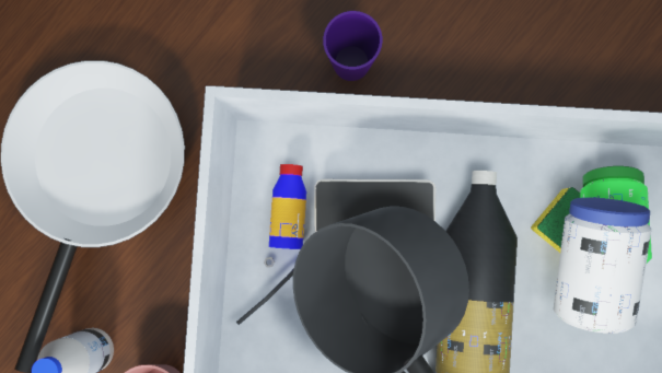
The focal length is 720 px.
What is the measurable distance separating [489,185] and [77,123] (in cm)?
54.6

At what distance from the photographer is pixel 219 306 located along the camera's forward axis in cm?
90.4

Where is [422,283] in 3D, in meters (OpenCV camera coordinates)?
(0.089, 0.095, 0.699)

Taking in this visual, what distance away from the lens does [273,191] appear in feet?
2.998

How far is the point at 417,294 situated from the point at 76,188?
47.5 cm

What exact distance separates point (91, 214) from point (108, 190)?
0.040 m

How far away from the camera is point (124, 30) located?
3.163ft

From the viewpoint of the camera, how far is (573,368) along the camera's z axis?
92.2 centimetres

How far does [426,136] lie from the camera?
945 millimetres

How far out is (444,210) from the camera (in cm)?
93.8

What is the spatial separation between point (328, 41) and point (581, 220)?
355mm

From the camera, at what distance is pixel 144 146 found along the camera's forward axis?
94.9 cm

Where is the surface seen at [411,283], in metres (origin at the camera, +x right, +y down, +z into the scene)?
(0.091, 0.110, 0.810)

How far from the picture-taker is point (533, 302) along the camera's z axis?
928 millimetres

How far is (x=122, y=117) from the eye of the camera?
95.2 cm

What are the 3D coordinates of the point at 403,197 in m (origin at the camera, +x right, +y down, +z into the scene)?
(0.089, 0.014, 0.891)
